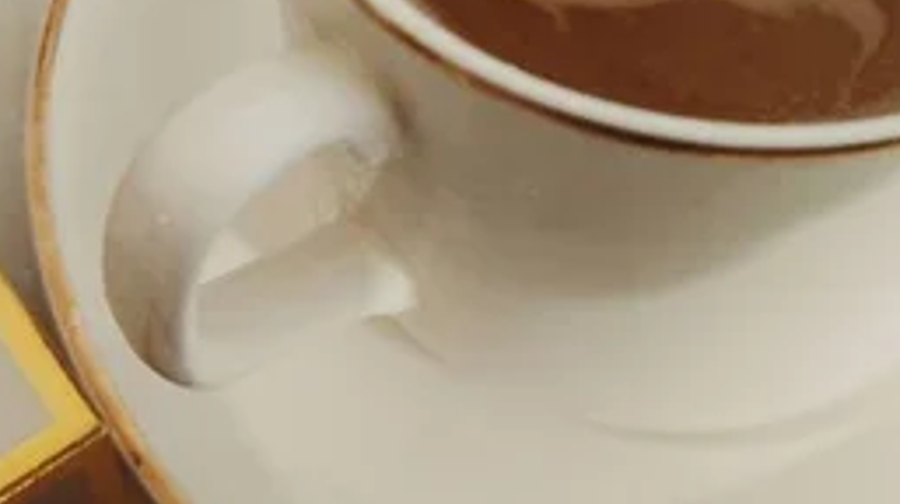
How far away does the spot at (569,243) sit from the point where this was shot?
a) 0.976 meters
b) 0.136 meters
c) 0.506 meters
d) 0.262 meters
d
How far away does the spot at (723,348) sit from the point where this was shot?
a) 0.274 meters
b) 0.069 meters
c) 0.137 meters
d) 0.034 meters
a
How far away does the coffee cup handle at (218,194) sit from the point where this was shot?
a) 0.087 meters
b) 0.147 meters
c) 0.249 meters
c
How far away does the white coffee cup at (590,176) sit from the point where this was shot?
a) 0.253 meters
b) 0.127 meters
a
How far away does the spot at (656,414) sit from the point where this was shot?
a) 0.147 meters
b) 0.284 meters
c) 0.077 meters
b
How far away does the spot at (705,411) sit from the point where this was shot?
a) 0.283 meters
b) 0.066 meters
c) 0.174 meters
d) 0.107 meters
a
